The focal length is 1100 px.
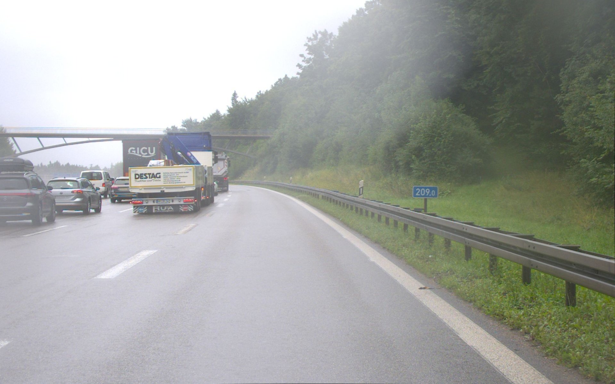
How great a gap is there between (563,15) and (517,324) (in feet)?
148

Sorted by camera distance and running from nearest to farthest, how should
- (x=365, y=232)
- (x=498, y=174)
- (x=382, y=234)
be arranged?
(x=382, y=234)
(x=365, y=232)
(x=498, y=174)

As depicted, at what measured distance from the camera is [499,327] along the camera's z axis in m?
11.0

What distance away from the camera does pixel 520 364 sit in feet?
28.6

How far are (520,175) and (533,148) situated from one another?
4374 millimetres

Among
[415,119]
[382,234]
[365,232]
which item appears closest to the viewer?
[382,234]

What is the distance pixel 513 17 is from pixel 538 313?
51653mm

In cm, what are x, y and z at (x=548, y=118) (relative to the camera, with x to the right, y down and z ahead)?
(1304, -369, 5889)

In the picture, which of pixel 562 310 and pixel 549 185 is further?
pixel 549 185

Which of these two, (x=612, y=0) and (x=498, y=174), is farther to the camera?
(x=498, y=174)

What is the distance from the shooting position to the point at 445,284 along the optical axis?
14.8m

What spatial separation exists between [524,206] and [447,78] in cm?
2715

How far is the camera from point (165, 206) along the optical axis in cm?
4258

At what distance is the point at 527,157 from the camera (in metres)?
64.0

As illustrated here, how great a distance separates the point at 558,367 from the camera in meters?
8.58

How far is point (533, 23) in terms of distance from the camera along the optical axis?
180ft

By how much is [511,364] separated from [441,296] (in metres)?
4.73

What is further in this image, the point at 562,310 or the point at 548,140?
the point at 548,140

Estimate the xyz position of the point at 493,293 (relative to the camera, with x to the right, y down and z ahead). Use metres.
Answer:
(2.12, 1.18, 12.38)

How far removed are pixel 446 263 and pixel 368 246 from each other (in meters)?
5.48

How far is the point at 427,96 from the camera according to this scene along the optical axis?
68645mm

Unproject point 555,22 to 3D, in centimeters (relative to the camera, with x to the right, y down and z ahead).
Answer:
(1214, -800, 5333)

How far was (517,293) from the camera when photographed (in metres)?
12.8
